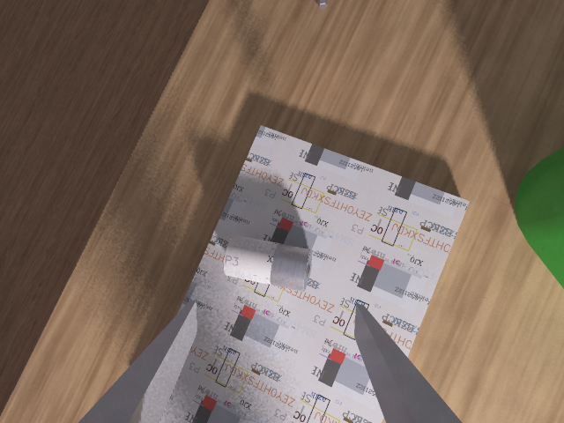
The point at (6, 334) is it farther from camera than the battery at (268, 263)?
Yes.
Need depth of the book at (310, 332) from the camera. Measure in millimeters. Number only.
231
From this vantage point, how far off is the point at (315, 112), in millimeters? Number only.
265
Next, the distance between the point at (152, 152) and the book at (310, 332). Measure in millimeters. Number only.
177
delta depth the point at (152, 152) vs the point at (239, 404), in millimeters? Number only.
52
distance from camera to the point at (546, 84), in millimeters? Number only.
240
depth from camera for the point at (456, 325)
Measure in millimeters. Number only.
230
